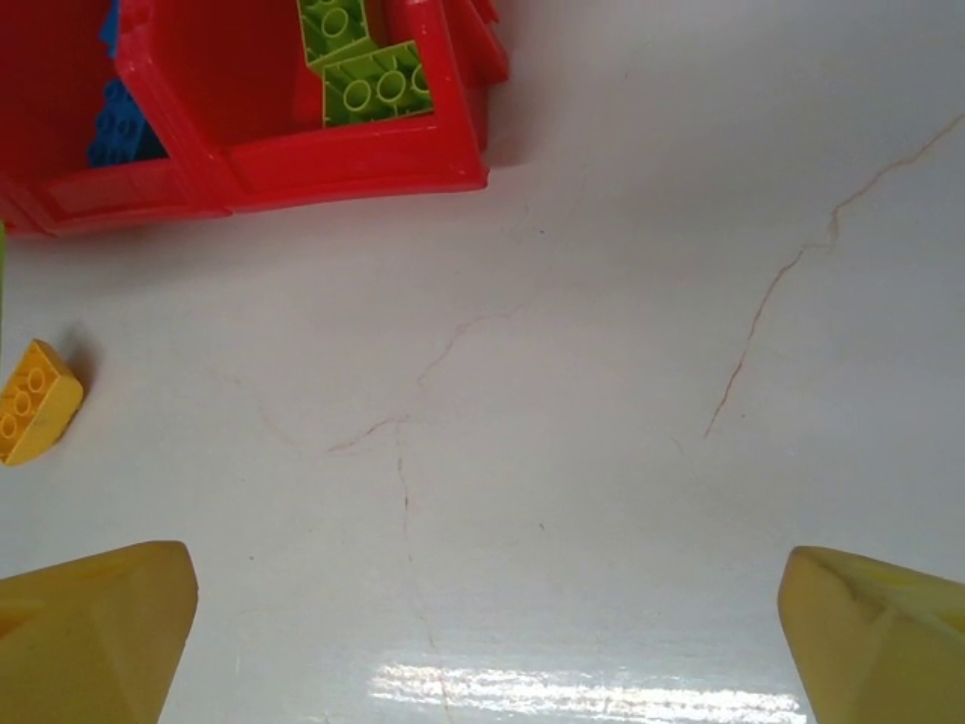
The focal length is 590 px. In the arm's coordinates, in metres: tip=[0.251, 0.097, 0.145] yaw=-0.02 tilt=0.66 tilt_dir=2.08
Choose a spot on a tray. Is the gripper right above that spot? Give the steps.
Tray: pixel (302, 174)
Spot straight below the gripper: (618, 486)
Error right in the image ~ -0.115 m
Error up in the image ~ 0.120 m
Image right, in the arm's axes = (cos(yaw), sin(yaw)) = (cos(-0.02), sin(-0.02)) = (1.000, -0.020)
Image up, in the arm's axes = (-sin(yaw), cos(yaw)) = (0.020, 1.000)
Move = error right * image right + error up * image up = -0.115 * (1.000, -0.020) + 0.120 * (0.020, 1.000) = (-0.113, 0.122) m
Goal = tip + move = (0.251, 0.097) + (-0.113, 0.122) = (0.138, 0.219) m
Distance to move = sqrt((-0.113)**2 + 0.122**2) = 0.166 m
Lined up (within 0.02 m)? 0.166 >= 0.02, so no
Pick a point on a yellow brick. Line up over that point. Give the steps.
Yellow brick: pixel (38, 401)
Spot straight below the gripper: (618, 486)
Error right in the image ~ -0.300 m
Error up in the image ~ 0.030 m
Image right, in the arm's axes = (cos(yaw), sin(yaw)) = (cos(-0.02), sin(-0.02)) = (1.000, -0.020)
Image up, in the arm's axes = (-sin(yaw), cos(yaw)) = (0.020, 1.000)
Move = error right * image right + error up * image up = -0.300 * (1.000, -0.020) + 0.030 * (0.020, 1.000) = (-0.299, 0.036) m
Goal = tip + move = (0.251, 0.097) + (-0.299, 0.036) = (-0.048, 0.133) m
Distance to move = sqrt((-0.299)**2 + 0.036**2) = 0.301 m
Already lined up (within 0.02 m)? 0.301 >= 0.02, so no
